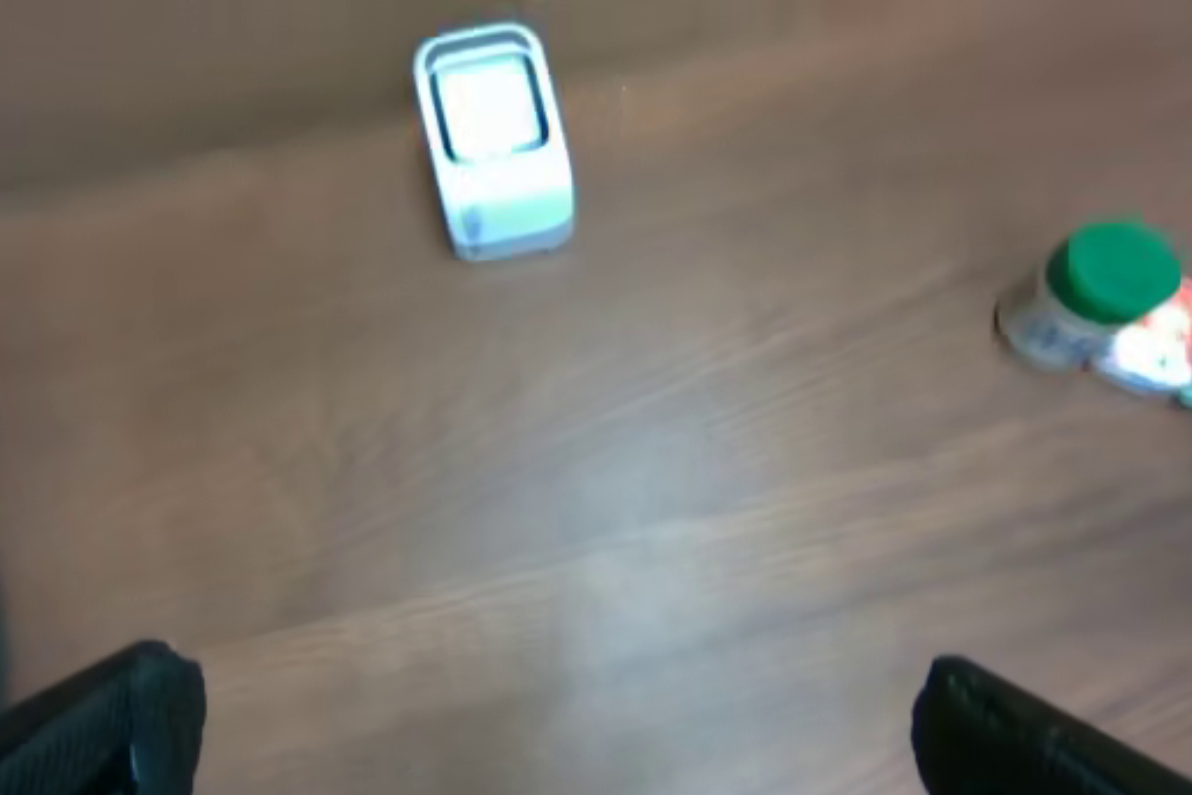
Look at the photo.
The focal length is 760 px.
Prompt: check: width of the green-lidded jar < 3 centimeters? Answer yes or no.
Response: no

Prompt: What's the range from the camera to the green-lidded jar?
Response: 44.7 centimeters

